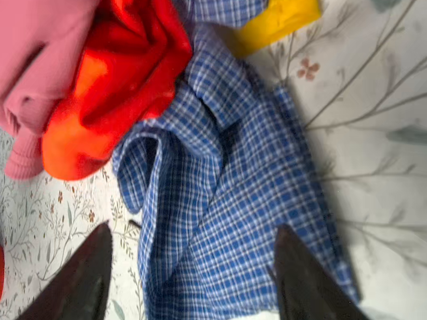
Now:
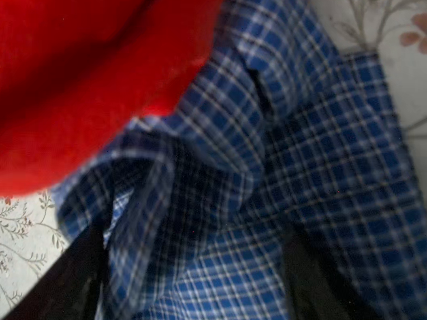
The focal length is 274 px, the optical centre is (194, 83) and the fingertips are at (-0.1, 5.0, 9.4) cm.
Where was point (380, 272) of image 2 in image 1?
[281, 205]
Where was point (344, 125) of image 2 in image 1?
[263, 127]
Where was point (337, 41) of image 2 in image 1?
[268, 78]
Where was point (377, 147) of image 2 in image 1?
[278, 137]
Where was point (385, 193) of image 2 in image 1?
[282, 161]
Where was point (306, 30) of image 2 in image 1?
[230, 76]
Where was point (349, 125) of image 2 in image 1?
[265, 126]
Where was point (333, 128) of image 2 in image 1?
[259, 129]
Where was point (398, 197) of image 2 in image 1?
[288, 162]
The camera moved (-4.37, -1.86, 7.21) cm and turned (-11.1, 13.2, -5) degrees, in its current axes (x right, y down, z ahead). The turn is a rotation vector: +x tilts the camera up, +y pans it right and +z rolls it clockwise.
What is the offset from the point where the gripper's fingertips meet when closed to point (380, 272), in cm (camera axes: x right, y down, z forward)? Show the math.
Same point in image 1: (281, 205)
Lens distortion: small
Without the rotation = (281, 205) rotated by (11.1, -13.2, 5) degrees = (204, 146)
Parallax in x = 204 - 380 = -176 px
Pixels from centre = 204 - 194 = 10 px
Depth = (focal length * move right - pixels from centre * move ahead) / parallax = (274 * (-4.37) - 10 * 7.21) / (-176) = (-1197.38 - 72.1) / (-176) = -1269.48 / (-176) = 7.2 cm
Right of the camera ~ 5.0 cm
Down from the camera ~ 4.7 cm
From the fingertips = (right, down, depth) - fingertips = (5.0, 4.7, 7.2) - (-0.1, 5.0, 9.4) = (5.1, -0.3, -2.2) cm
Is that point where the fingertips would close? no
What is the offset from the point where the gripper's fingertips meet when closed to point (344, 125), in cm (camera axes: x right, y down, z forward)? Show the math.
Same point in image 1: (263, 127)
Lens distortion: small
Without the rotation = (263, 127) rotated by (11.1, -13.2, 5) degrees = (196, 76)
Parallax in x = 196 - 344 = -148 px
Pixels from centre = 196 - 194 = 2 px
Depth = (focal length * move right - pixels from centre * move ahead) / parallax = (274 * (-4.37) - 2 * 7.21) / (-148) = (-1197.38 - 14.42) / (-148) = -1211.8 / (-148) = 8.2 cm
Right of the camera = (x - centre x) * depth / focal length = (344 - 194) * 8.2 / 274 = 4.5 cm
Down from the camera = (y - centre y) * depth / focal length = (125 - 83) * 8.2 / 274 = 1.3 cm
From the fingertips = (right, down, depth) - fingertips = (4.5, 1.3, 8.2) - (-0.1, 5.0, 9.4) = (4.6, -3.7, -1.2) cm
Is that point where the fingertips would close? no
